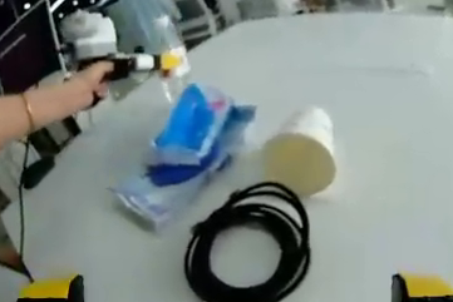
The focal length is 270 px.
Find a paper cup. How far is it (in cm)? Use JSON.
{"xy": [298, 156], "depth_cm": 23.2}
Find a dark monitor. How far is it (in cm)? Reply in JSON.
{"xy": [26, 49], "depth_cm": 54.0}
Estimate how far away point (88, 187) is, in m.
0.384
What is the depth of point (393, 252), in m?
0.179
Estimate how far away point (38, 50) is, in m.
0.540
